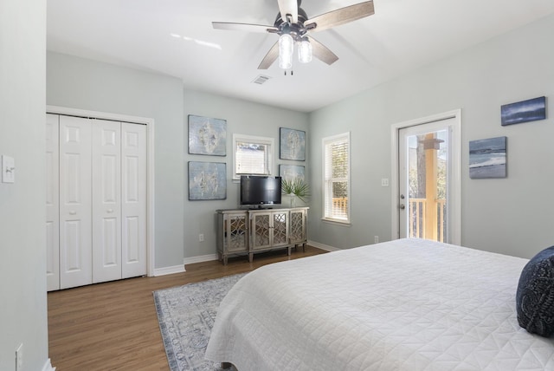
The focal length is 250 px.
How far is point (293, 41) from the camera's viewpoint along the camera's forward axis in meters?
2.14

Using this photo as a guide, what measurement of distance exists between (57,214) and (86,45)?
187 centimetres

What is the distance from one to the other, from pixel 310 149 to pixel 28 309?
14.8 ft

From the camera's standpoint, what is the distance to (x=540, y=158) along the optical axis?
2.28m

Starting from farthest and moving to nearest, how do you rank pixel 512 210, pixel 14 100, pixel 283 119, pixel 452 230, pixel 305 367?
pixel 283 119, pixel 452 230, pixel 512 210, pixel 14 100, pixel 305 367

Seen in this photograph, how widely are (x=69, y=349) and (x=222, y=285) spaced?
1.43m

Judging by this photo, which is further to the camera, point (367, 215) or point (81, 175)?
point (367, 215)

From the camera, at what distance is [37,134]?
1384 mm

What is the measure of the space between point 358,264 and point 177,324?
1.61 metres

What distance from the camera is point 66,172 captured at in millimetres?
2908

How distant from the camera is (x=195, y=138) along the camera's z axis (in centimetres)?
395

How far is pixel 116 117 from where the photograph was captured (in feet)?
10.3

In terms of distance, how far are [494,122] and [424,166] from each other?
0.86 m

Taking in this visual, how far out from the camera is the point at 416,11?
2.17 m

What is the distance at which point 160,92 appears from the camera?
340cm

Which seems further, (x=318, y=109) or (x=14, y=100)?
(x=318, y=109)

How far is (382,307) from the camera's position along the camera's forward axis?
3.33ft

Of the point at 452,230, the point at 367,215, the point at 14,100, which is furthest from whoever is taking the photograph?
the point at 367,215

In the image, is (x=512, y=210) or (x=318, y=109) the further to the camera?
(x=318, y=109)

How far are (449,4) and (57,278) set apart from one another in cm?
470

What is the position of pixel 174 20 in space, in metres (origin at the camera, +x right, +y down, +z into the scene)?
(-0.92, -1.48, 2.28)

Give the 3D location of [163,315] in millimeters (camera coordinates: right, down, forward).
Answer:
(-1033, 1174, 2299)

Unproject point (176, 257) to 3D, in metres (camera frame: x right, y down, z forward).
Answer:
(-1.40, 0.99, 3.52)
